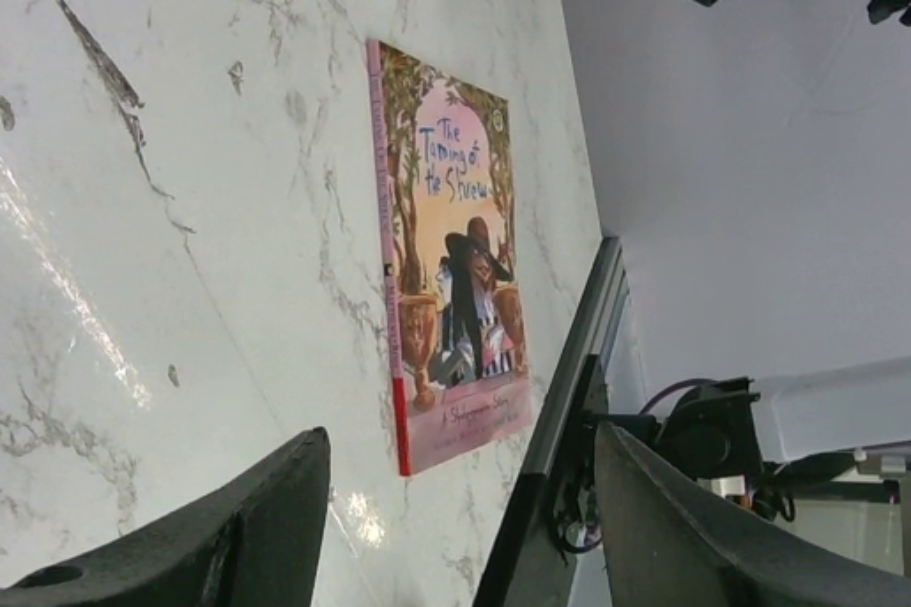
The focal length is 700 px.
Q: In the direction the fingers point, how far is the book located at (444, 160) ahead of the jaws? [mm] Digits only.
A: 223
